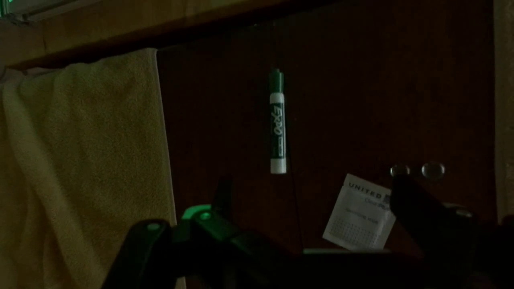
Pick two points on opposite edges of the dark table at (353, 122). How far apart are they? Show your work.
Actual size ≈ 38.0 cm
Edge pixels: (168, 146), (494, 105)
Size in the image = √((494 - 168)² + (146 - 105)²) = 329 px
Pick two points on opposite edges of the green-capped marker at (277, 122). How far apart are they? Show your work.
Actual size ≈ 12.5 cm
Edge pixels: (277, 68), (278, 174)
Size in the image = √((278 - 277)² + (174 - 68)²) = 106 px
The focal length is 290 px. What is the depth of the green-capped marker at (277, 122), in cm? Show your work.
Depth = focal length × actual size / size in the image = 290 × 12.5 / 106 = 34.2 cm
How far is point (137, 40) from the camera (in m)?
0.412
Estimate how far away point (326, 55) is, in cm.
33.8
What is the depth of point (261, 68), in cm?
36.3
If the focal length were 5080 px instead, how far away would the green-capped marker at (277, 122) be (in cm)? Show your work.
Depth = focal length × actual size / size in the image = 5080 × 12.5 / 106 = 599.1 cm
